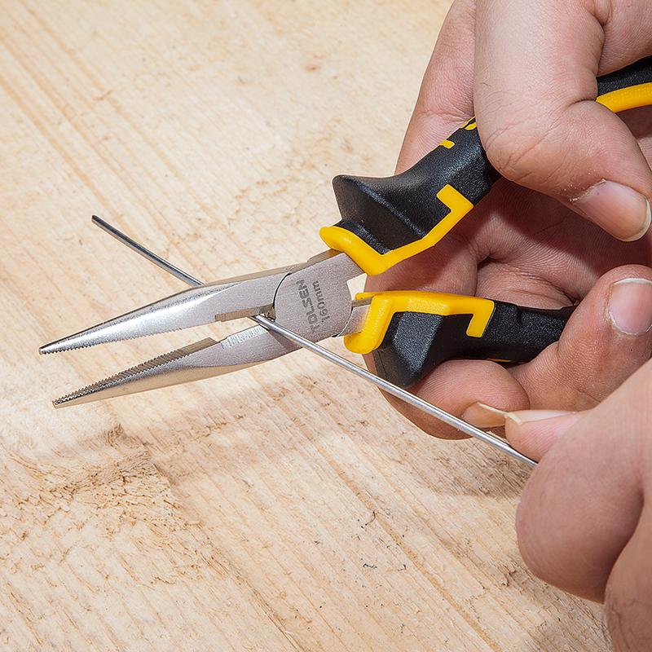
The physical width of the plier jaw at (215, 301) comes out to 18 mm.
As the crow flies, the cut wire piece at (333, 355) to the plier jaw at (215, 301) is 25 mm.
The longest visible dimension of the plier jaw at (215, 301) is 66 mm.
